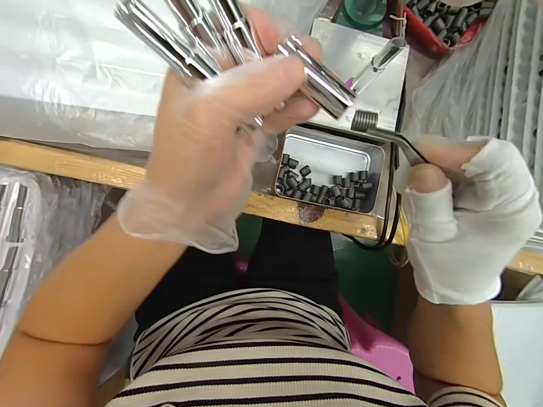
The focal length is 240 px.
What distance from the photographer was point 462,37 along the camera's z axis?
319 mm

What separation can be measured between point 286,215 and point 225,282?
237 mm

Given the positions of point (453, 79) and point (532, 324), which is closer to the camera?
point (453, 79)

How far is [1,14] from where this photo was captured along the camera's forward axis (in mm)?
171

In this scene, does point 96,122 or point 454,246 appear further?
point 96,122

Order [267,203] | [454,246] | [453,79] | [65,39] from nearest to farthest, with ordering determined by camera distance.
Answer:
[454,246], [65,39], [267,203], [453,79]

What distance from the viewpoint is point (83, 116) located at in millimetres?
181

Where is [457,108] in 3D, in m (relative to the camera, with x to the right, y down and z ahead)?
(0.261, -0.133, 0.332)

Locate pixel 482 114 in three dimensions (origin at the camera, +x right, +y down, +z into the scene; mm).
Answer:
(279, -117, 312)

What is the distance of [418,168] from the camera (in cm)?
14.6

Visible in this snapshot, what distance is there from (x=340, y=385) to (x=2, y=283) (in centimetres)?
44.8

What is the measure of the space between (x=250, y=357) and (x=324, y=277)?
10.02 inches

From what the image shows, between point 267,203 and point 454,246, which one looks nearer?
point 454,246

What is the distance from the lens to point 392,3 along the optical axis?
0.286 meters

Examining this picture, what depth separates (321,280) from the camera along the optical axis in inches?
17.80

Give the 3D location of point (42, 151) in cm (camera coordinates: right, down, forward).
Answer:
(-25.9, -5.8, 26.8)

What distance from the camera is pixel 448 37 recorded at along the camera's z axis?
0.319 meters

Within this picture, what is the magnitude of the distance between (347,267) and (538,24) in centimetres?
84.7

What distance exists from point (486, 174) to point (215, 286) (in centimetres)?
42.5

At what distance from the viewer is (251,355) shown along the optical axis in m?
0.236

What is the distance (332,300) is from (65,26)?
1.625 ft

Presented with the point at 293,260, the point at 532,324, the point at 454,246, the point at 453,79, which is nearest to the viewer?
the point at 454,246

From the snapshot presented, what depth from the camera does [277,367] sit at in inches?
9.01
